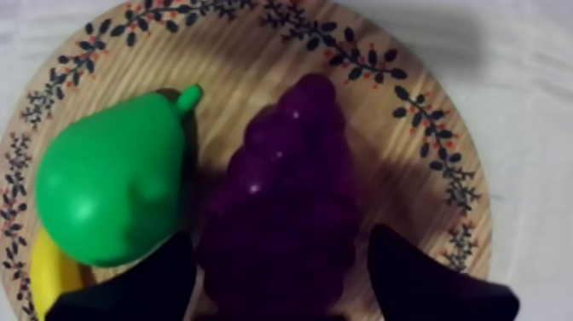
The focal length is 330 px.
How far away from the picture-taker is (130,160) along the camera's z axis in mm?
110

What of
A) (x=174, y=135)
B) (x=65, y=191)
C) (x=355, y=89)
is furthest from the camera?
(x=355, y=89)

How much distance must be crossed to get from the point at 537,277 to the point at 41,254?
30.3 cm

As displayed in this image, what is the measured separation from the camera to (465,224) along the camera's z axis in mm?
159

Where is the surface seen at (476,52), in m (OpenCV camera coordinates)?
(0.099, -0.060, 0.156)

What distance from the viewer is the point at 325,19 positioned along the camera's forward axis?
0.147m

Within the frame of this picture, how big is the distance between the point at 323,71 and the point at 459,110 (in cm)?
7.5

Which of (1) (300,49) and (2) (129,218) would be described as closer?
(2) (129,218)

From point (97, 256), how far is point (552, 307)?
290 mm

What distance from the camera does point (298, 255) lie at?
0.394 ft

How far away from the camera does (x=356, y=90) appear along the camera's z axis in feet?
0.500

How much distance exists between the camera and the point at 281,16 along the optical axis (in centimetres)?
14.7

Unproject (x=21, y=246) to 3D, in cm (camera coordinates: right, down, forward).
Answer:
(-16.7, 5.2, 14.6)

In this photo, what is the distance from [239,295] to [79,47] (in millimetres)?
146

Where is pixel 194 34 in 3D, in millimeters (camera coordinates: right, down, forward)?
(-48, -61, 146)

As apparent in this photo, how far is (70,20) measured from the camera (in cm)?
14.4

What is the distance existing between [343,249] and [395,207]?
4.8 centimetres

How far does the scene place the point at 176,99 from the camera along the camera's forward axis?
5.90 inches

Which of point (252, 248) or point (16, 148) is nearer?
point (252, 248)

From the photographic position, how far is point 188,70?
0.488 feet

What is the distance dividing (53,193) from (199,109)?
0.078 m

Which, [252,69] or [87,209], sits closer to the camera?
[87,209]

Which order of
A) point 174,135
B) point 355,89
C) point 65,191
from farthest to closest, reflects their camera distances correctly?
1. point 355,89
2. point 174,135
3. point 65,191
